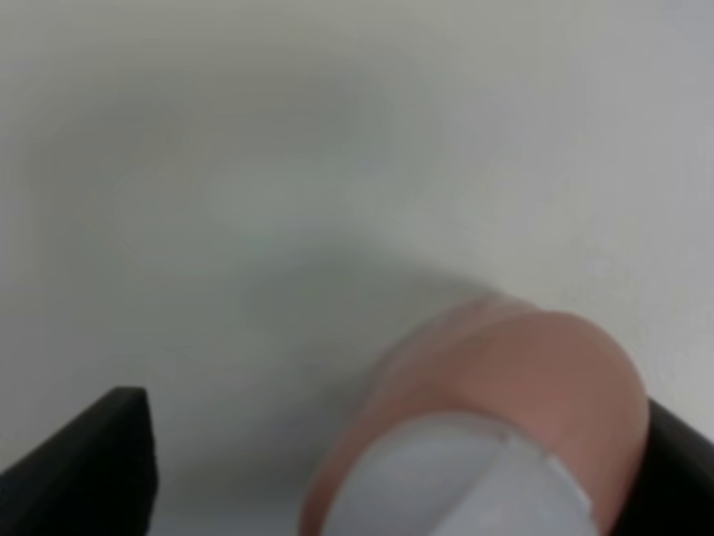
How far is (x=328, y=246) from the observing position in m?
0.159

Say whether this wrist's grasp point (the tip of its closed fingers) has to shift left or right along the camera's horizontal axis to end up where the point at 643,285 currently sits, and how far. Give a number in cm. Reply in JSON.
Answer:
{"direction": "right", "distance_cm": 6.1}

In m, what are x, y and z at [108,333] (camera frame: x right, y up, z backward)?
(-0.060, -0.015, -0.163)

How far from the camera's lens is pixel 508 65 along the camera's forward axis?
158 mm

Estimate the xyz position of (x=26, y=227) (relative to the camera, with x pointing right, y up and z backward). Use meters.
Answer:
(-0.081, 0.010, -0.167)

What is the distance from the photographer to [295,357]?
15.8 cm

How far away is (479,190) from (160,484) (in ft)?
0.329

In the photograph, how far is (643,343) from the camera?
151 millimetres

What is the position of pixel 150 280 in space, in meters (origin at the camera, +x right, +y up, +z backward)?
(-0.050, -0.003, -0.163)

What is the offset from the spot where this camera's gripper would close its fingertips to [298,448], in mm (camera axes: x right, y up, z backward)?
(-16, -11, -37)

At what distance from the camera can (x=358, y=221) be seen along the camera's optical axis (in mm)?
159

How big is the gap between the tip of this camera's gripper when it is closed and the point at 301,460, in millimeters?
42

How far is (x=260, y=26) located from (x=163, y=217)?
0.051 metres

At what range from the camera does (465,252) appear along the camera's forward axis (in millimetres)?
156

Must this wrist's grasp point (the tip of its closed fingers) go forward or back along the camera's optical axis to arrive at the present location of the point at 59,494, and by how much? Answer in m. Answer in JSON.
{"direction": "back", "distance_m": 0.034}

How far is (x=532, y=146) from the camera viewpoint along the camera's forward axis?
0.156m

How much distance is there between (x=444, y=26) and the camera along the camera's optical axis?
0.160 m

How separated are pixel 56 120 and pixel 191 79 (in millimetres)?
35

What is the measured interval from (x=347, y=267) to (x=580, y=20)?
0.255 feet

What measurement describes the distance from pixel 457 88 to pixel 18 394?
127 mm

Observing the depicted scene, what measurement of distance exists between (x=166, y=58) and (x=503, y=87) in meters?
0.081

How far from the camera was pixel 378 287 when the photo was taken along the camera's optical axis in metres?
0.157
